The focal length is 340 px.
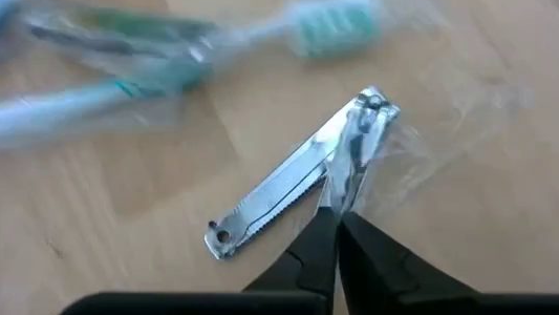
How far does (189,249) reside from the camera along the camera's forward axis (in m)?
0.110

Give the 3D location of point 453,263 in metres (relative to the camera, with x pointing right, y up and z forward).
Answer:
(0.056, -0.034, 0.103)

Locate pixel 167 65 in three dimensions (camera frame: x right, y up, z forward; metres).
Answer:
(-0.040, 0.033, 0.125)

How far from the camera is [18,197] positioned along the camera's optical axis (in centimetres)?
11.8

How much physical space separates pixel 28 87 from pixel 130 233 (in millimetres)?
67

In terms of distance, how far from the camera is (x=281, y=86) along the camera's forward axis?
0.122 meters

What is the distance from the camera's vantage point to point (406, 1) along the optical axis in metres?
0.128

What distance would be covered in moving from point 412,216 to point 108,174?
102 millimetres

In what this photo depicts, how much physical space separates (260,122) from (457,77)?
7.3cm

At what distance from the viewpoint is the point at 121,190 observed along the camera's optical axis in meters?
0.117

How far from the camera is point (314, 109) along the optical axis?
4.64 inches

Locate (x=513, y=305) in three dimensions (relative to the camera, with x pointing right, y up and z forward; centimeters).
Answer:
(2.4, -1.5, 3.2)

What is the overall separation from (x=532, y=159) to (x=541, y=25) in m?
0.054

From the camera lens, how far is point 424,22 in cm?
12.5

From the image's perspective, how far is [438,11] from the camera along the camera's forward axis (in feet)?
0.414

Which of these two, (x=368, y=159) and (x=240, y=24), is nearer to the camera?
(x=368, y=159)

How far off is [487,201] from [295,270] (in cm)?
7.9

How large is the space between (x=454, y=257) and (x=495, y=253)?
1.4 cm

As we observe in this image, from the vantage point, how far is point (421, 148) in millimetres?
112
